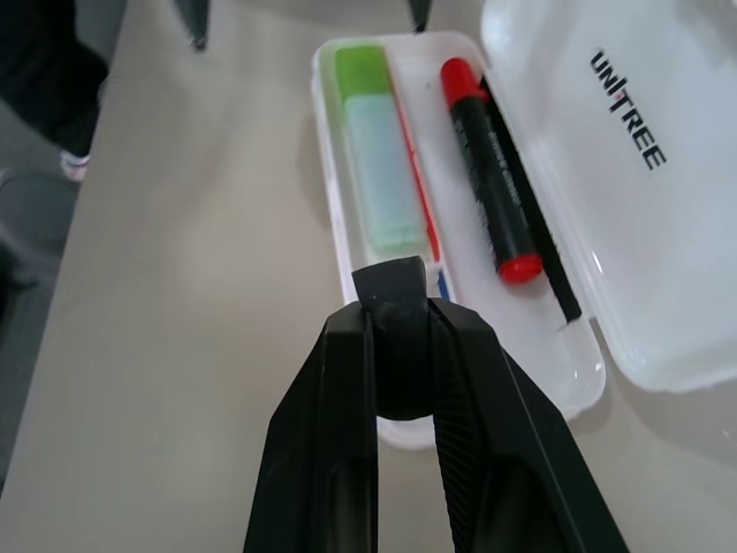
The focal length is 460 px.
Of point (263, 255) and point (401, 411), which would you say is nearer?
point (401, 411)

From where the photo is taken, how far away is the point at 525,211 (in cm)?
19.3

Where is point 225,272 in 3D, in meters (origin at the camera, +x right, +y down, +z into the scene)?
(-0.058, -0.002, 0.190)

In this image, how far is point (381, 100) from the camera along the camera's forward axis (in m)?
0.21

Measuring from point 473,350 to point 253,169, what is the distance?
0.559ft

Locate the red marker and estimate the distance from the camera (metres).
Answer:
[491, 173], 0.199 metres

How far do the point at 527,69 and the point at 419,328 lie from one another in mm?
168

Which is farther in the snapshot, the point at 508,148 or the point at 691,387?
the point at 508,148

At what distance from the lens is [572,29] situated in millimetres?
174

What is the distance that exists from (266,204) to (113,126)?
0.09m

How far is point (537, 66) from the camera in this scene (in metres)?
0.20

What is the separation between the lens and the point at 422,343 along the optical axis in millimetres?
86

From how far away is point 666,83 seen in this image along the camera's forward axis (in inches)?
5.33

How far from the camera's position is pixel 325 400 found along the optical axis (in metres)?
0.07

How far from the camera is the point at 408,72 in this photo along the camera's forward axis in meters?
0.24

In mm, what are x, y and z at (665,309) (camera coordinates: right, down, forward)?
(97, 10, 145)

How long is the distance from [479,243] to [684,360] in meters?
0.09

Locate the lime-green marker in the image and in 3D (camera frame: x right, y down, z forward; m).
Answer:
[375, 149], at (0.006, -0.059, 0.209)

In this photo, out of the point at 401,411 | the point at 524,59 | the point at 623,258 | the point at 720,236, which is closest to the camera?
the point at 401,411

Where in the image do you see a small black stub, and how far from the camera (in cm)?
(392, 283), 9.4 cm
